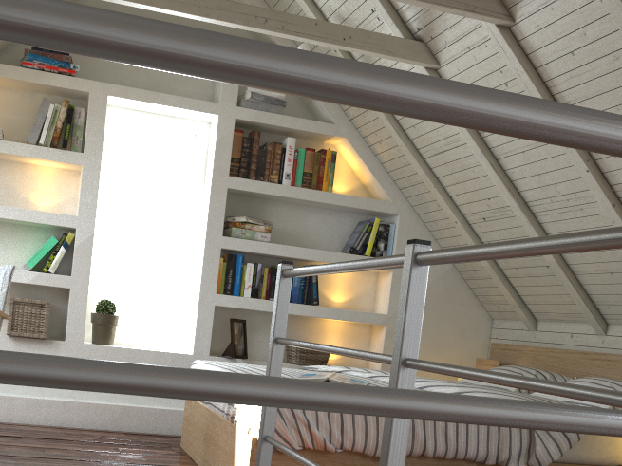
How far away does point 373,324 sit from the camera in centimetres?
493

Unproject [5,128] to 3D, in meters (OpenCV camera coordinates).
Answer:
(-1.65, -0.56, 4.57)

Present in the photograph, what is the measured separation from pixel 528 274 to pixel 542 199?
0.66 meters

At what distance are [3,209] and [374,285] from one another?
2.20 metres

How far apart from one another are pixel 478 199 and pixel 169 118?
1777 millimetres

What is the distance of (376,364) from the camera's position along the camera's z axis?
196 inches

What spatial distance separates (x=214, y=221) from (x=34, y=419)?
1.45 m

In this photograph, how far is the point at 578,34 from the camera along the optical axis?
3.10 m

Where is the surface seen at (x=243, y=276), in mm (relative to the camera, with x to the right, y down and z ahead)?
(-382, 246, 4748)

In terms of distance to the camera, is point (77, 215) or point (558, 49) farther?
point (77, 215)

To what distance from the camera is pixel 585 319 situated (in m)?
4.28

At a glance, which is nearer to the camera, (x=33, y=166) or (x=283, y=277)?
(x=283, y=277)

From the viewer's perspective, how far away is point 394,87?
47 centimetres

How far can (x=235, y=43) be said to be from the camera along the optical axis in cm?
44

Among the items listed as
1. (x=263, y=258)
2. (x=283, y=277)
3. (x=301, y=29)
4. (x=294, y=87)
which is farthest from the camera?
(x=263, y=258)

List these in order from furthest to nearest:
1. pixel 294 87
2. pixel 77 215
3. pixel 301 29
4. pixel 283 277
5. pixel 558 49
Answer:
1. pixel 77 215
2. pixel 301 29
3. pixel 558 49
4. pixel 283 277
5. pixel 294 87

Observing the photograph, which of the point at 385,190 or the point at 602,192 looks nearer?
the point at 602,192

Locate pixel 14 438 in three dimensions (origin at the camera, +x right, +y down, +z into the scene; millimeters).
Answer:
(-1390, 949, 3753)

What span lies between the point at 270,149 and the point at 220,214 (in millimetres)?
476

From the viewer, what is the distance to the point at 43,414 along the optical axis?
13.9 feet

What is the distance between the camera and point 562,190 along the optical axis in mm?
3746

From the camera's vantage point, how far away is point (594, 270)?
393 cm

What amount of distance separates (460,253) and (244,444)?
1860 mm
